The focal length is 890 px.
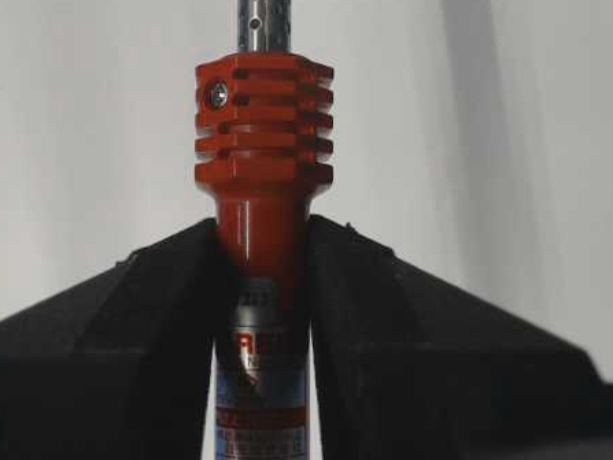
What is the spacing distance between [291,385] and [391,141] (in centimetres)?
11.4

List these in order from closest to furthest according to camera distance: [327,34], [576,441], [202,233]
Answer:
[576,441], [202,233], [327,34]

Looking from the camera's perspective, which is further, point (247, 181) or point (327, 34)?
point (327, 34)

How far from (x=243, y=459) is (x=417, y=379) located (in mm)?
73

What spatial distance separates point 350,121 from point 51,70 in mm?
83

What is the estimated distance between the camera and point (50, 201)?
0.25 m

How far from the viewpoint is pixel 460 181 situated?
0.25 m

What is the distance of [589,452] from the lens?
0.07 metres

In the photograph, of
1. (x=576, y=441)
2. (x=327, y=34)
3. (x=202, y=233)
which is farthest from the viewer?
(x=327, y=34)

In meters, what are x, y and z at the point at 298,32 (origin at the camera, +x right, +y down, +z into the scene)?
(-0.002, -0.054, 0.242)

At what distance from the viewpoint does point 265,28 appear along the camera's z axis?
154mm

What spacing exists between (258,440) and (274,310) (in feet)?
0.07

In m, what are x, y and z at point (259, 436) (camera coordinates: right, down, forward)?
(-0.008, 0.034, 0.146)

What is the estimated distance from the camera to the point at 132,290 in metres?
0.11

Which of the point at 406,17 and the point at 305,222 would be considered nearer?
the point at 305,222

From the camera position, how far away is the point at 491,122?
0.813ft

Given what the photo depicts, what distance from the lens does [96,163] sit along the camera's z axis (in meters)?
0.24

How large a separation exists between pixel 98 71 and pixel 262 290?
11.8 cm

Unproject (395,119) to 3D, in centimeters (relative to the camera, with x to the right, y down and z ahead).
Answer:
(2.5, -3.0, 24.6)

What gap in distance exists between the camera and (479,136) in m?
0.25

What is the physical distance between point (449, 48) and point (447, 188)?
3.8 cm

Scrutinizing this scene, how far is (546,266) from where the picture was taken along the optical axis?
0.834 feet

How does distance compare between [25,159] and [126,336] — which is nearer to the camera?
[126,336]
